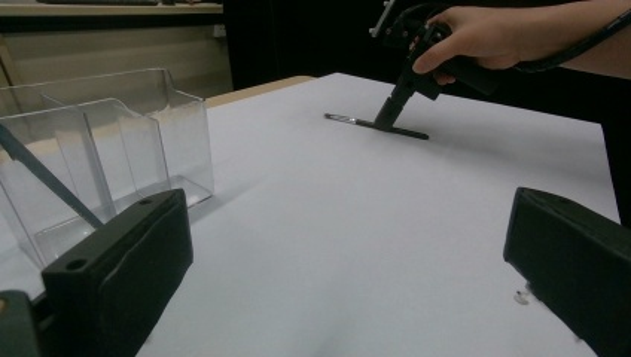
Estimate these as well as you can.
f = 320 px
Prompt: Between the spot at pixel (133, 302) and the spot at pixel (552, 220), what's the distance, in cm? A rough figure will do.
Response: 9 cm

Prompt: Farther one, the spot at pixel (185, 152) or the spot at pixel (540, 201)?
Response: the spot at pixel (185, 152)

Prompt: Between the spot at pixel (133, 302) and the spot at pixel (356, 332), what's closest to the camera?
Response: the spot at pixel (133, 302)

